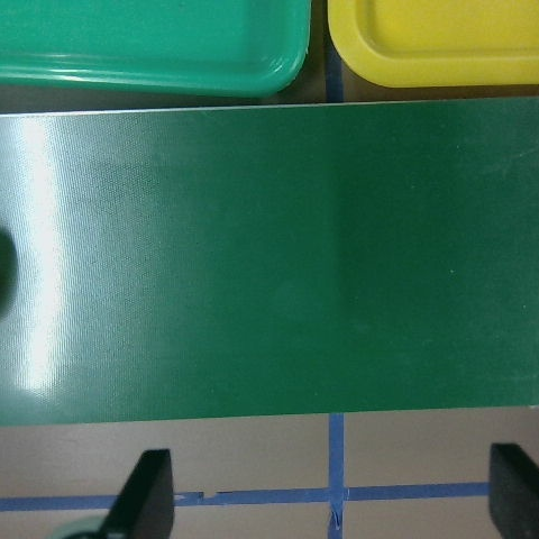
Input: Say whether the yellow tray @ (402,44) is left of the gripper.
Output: no
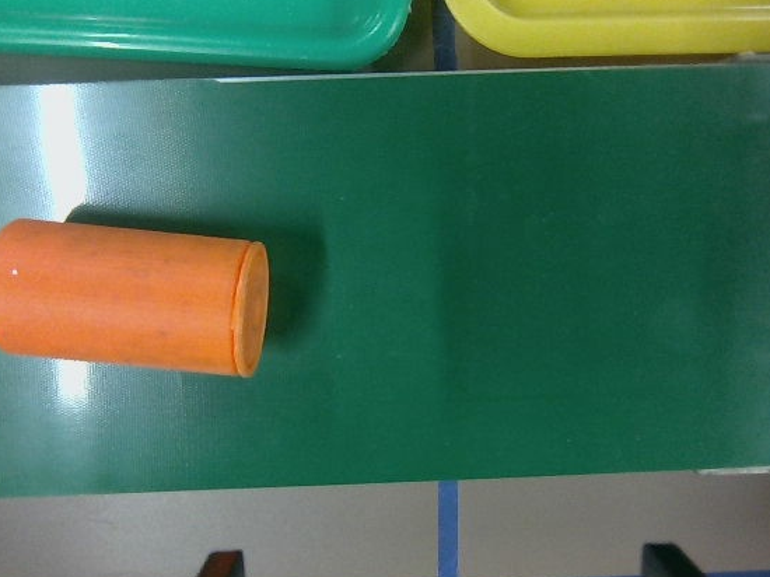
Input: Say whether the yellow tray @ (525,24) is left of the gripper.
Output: no
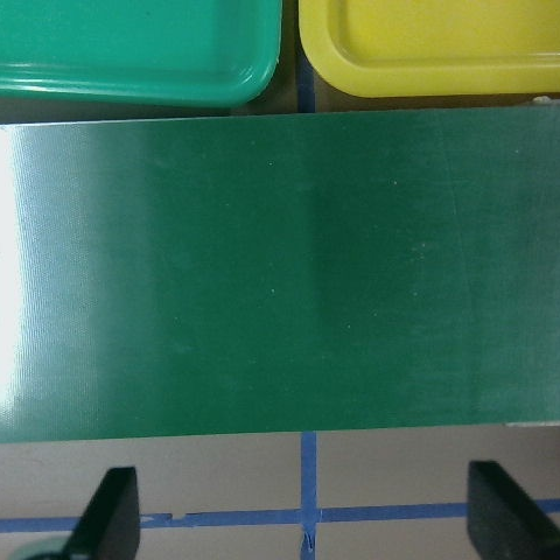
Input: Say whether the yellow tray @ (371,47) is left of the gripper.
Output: no
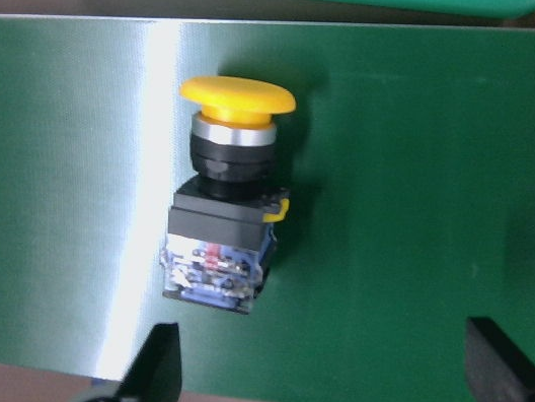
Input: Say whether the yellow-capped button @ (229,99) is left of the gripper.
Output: yes
